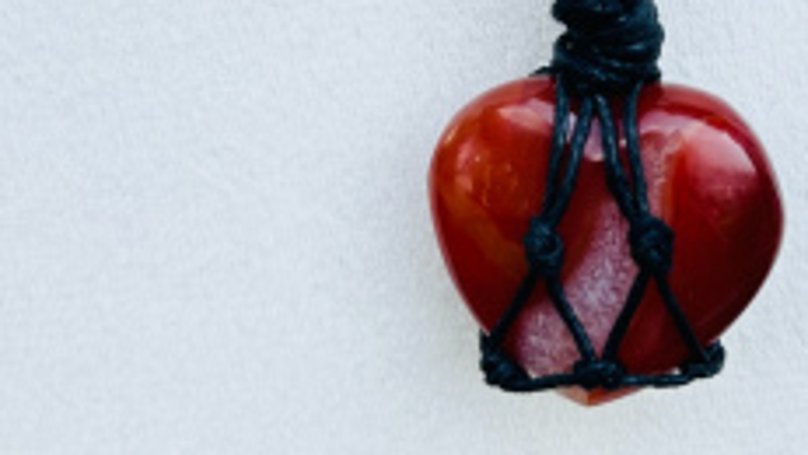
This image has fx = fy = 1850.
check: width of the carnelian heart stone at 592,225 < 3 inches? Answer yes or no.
yes
